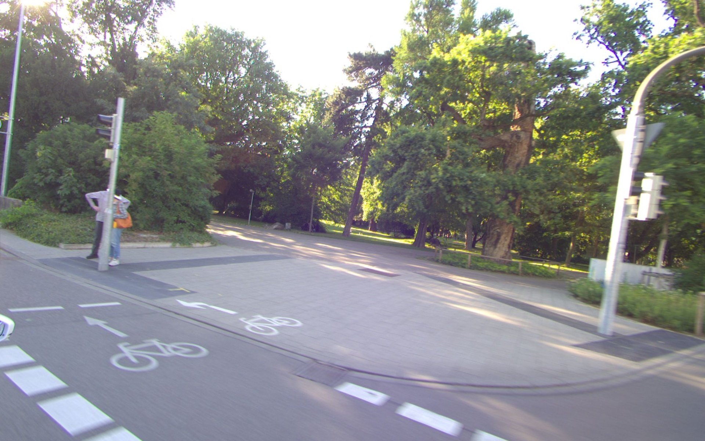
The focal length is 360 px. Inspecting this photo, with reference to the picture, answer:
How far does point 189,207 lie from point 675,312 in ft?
49.0

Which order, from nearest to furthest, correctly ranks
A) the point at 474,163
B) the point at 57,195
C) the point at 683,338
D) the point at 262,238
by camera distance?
1. the point at 683,338
2. the point at 57,195
3. the point at 474,163
4. the point at 262,238

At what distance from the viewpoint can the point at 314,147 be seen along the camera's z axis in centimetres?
3070

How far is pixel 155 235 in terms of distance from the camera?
483 inches

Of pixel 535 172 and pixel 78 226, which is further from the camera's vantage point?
pixel 535 172

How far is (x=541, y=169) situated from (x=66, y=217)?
2059 centimetres

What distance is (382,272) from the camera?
1230 cm

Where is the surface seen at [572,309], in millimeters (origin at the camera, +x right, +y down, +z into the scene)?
(5749, 1998, 9553)

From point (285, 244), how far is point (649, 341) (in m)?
14.5

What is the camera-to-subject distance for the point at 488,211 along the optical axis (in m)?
16.0

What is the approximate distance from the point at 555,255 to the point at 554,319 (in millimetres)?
44422

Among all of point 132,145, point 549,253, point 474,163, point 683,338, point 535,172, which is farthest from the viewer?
point 549,253

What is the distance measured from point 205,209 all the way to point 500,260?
1421cm

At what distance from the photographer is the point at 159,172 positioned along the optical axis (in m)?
12.3

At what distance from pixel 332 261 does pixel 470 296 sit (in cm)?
538

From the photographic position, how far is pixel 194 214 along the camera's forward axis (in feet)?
45.5

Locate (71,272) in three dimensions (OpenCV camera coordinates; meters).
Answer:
(-5.59, 0.81, 7.16)

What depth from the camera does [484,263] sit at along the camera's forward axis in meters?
18.9

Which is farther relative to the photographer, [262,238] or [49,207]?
[262,238]

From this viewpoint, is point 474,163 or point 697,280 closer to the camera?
point 697,280

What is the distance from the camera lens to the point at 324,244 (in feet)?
70.2

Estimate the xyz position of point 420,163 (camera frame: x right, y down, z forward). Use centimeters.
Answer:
(380, -370, 2087)

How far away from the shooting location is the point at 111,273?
733cm
